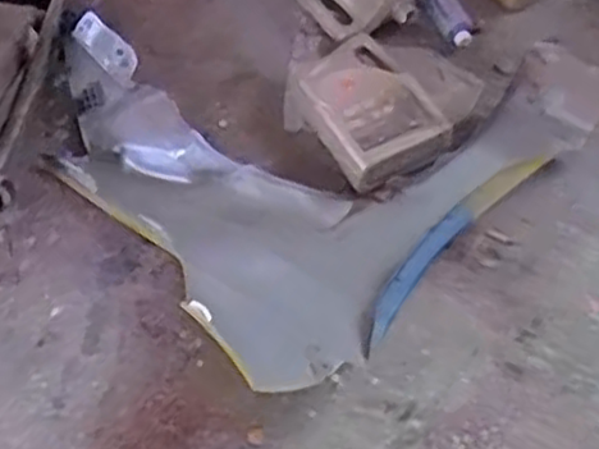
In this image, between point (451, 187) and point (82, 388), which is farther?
point (451, 187)

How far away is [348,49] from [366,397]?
726mm

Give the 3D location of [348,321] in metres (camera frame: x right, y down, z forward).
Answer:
(0.077, 0.152, 1.363)

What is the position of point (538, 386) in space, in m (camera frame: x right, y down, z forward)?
(0.398, 0.271, 1.443)

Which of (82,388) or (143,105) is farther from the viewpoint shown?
(143,105)

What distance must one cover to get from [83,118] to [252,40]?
0.391 m

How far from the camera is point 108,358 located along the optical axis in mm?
1436

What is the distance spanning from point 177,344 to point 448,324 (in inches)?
18.07

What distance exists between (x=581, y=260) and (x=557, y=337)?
16.9 cm

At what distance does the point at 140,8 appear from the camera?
6.342 ft

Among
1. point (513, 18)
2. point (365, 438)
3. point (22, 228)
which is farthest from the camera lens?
point (513, 18)

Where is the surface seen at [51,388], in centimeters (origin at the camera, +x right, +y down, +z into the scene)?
(-39.4, 26.1, 139.4)

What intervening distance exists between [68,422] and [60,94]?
2.113 feet

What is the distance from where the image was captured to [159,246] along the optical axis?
1517mm

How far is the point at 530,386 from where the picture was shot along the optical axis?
1.444m

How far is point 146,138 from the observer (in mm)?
1647

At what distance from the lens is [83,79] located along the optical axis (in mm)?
1685

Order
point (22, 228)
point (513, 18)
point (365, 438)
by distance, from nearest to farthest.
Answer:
1. point (365, 438)
2. point (22, 228)
3. point (513, 18)

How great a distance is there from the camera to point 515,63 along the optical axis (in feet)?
6.061

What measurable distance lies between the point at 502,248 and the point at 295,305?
43.8 centimetres

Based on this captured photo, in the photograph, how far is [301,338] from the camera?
132.2 cm

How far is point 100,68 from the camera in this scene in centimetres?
167.6
